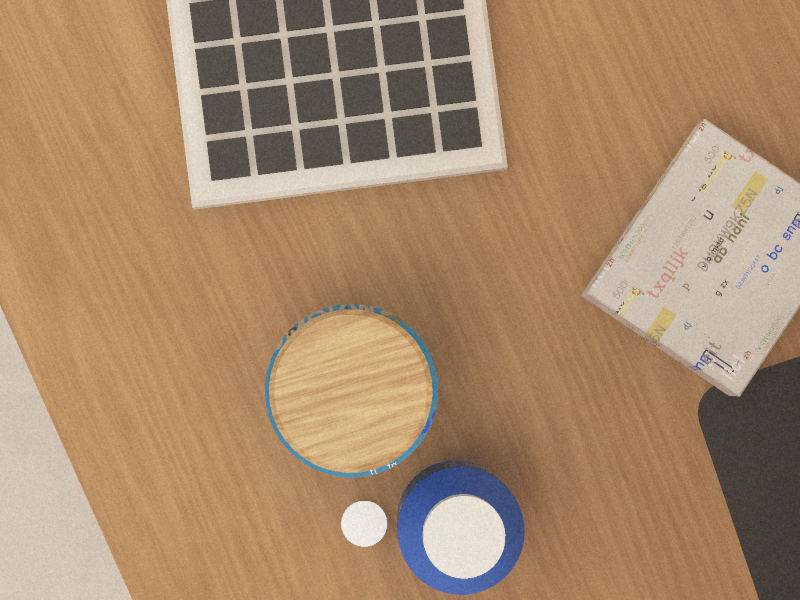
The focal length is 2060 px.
Guess how far the box at (709, 260) is from the lens. [meters] 0.827 m
Give the depth of the spot at pixel (168, 5) relative to the camera. [meters] 0.845 m
What depth does the camera see the jar at (351, 390) at? [meters] 0.723 m
Find the distance between the spot at pixel (317, 29) and the camera. [meters] 0.844 m
is the coin at (364, 523) closer than 0.35 m to the camera
Write 1 for yes and 0 for no. 0
